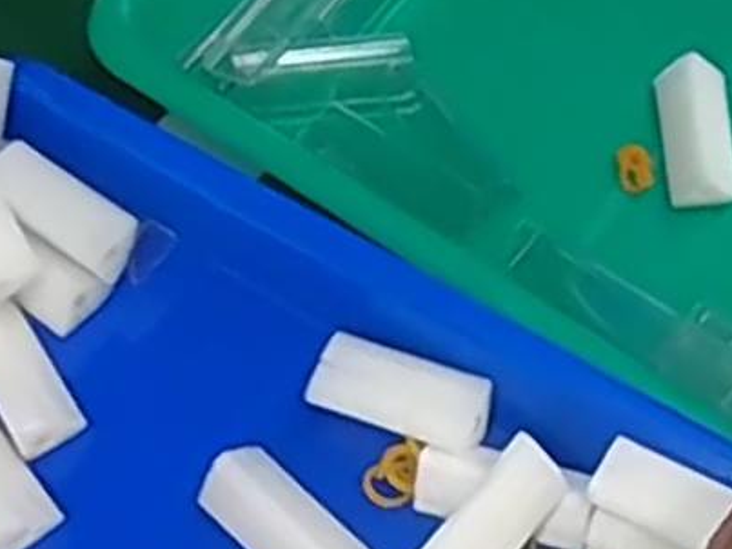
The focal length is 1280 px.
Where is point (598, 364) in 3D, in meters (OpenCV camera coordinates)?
(0.059, 0.023, 0.321)

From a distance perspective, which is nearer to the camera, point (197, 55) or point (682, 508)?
point (682, 508)

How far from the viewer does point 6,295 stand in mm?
354

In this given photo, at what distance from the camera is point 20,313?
1.209 feet

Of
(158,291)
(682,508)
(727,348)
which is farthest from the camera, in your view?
(158,291)

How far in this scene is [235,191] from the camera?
1.188 ft

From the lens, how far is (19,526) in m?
0.33

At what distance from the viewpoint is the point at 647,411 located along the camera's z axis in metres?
0.31

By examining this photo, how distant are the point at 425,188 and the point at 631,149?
6.2cm

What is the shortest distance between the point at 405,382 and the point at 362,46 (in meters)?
0.12

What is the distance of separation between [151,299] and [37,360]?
1.40 inches

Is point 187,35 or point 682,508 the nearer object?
point 682,508

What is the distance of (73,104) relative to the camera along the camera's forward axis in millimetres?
386

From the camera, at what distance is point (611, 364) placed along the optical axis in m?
0.32

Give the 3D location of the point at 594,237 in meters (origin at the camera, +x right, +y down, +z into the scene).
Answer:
(0.066, -0.011, 0.364)

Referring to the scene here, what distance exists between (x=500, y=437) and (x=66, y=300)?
0.413 feet

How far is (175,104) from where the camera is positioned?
1.242ft

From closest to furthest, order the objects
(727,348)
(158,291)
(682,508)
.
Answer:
(682,508)
(727,348)
(158,291)

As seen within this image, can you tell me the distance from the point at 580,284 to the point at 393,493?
79 millimetres

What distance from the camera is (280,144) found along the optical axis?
1.214ft

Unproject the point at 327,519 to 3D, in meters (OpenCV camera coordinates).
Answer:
(-0.009, 0.063, 0.333)

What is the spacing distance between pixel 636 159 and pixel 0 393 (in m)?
0.19

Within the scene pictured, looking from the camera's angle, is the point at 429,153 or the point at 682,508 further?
the point at 429,153
